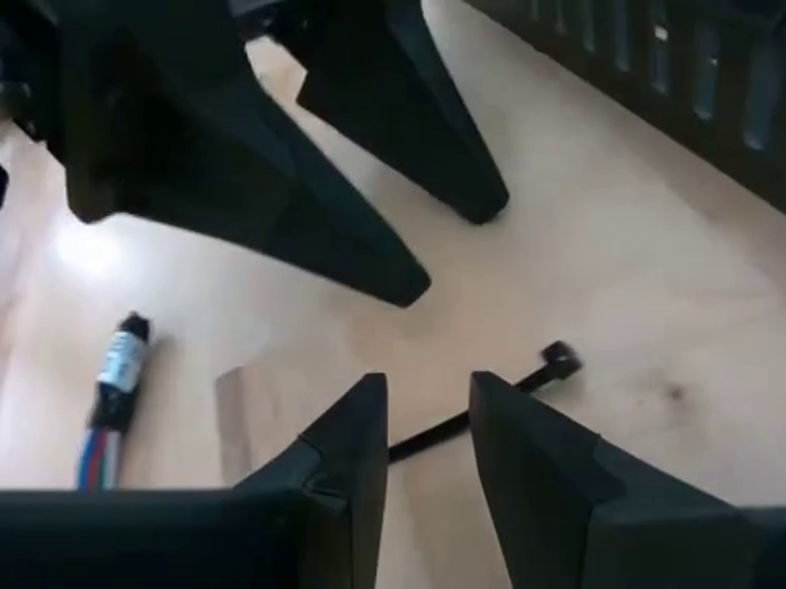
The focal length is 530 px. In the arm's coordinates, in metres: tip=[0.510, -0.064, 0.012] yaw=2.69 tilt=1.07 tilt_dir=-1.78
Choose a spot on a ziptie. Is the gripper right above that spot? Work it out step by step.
Ziptie: at (433, 437)
Where the gripper would land: (451, 414)
Gap right in the image ≈ -0.005 m
Gap up in the image ≈ -0.004 m
Image right, in the arm's axes = (cos(yaw), sin(yaw)) = (cos(2.69), sin(2.69)) = (-0.900, 0.436)
Image up, in the arm's axes = (-sin(yaw), cos(yaw)) = (-0.436, -0.900)
Move = gap right × image right + gap up × image up = -0.005 × (-0.900, 0.436) + (-0.004) × (-0.436, -0.900) = (0.006, 0.001) m
Goal = tip + move = (0.510, -0.064) + (0.006, 0.001) = (0.516, -0.063) m
Distance to move = √(0.006² + 0.001²) = 0.006 m
Lined up (within 0.02 m)? 0.006 < 0.02, so yes
